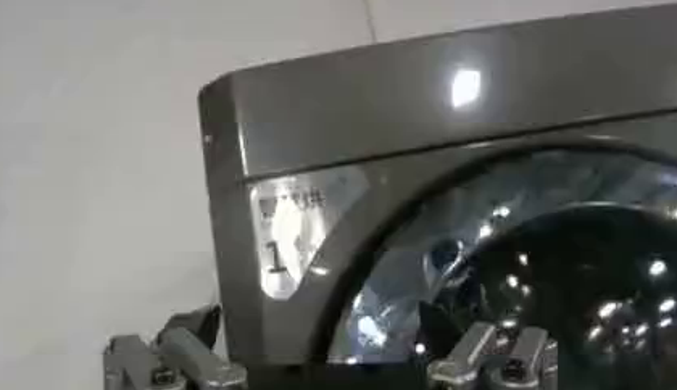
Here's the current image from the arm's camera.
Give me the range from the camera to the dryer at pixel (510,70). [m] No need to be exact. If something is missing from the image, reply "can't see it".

Approximately 0.6 metres.

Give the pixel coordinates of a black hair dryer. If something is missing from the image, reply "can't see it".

can't see it

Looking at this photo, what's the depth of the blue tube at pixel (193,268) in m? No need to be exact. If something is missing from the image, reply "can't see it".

can't see it

